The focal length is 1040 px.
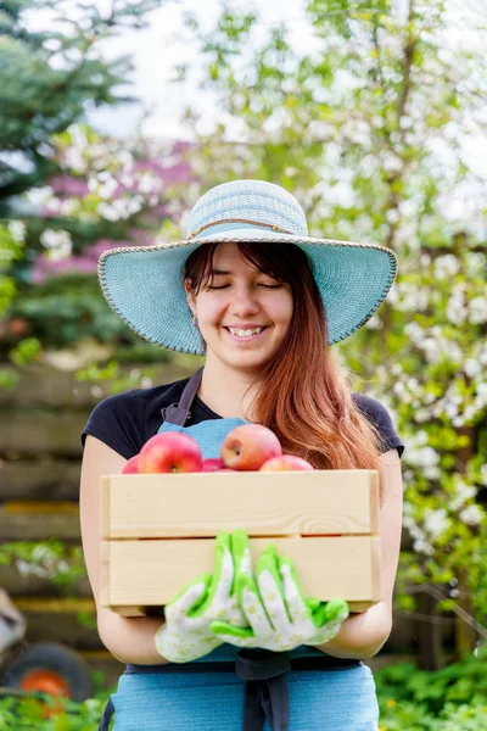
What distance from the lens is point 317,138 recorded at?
14.7ft

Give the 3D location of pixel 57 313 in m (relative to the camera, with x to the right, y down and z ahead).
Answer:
(-1.23, -0.34, 6.88)

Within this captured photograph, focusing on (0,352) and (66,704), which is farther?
(0,352)

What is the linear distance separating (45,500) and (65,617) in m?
0.63

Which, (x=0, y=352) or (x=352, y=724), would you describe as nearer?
(x=352, y=724)

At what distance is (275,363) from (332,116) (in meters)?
2.36

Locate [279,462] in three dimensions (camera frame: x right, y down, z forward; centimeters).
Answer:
(6, 15, 161)

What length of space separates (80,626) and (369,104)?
2.80 metres

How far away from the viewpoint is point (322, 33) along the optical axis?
3984 millimetres

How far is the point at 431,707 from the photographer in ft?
14.1

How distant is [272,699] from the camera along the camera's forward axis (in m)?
1.71

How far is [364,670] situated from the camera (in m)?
1.87

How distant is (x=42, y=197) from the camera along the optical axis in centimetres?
684

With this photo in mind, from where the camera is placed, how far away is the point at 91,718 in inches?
148

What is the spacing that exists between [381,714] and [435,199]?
2.10 meters

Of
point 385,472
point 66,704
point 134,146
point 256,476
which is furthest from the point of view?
point 134,146

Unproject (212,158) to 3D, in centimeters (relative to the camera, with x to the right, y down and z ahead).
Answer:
(-14, -95, 479)

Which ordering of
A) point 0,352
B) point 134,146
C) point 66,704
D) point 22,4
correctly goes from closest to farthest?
point 66,704
point 22,4
point 134,146
point 0,352

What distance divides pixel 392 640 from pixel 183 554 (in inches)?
140

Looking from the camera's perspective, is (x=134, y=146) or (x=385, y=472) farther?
(x=134, y=146)

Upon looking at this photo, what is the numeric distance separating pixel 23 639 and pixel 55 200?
10.2 feet

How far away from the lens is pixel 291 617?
1.47m

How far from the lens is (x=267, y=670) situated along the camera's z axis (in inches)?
65.7
